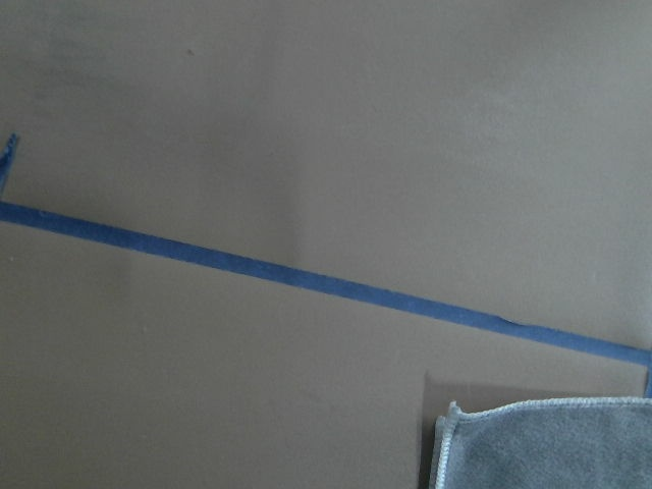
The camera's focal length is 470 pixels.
How far away from the viewer does the spot at pixel <33, 292> sit? [millimeters]
244 mm.

How far from the camera would you say the spot at pixel <161, 293> is? [millimeters]
255 mm.

What's the range from the camera to the spot at pixel <560, 21>? [millimeters]
301 mm.

Given the spot at pixel <614, 340> and the spot at pixel <104, 74>, return the one closer to the camera.
The spot at pixel <104, 74>.

What depth does the camera see the spot at pixel <515, 362> at? [millimeters]
286 mm.

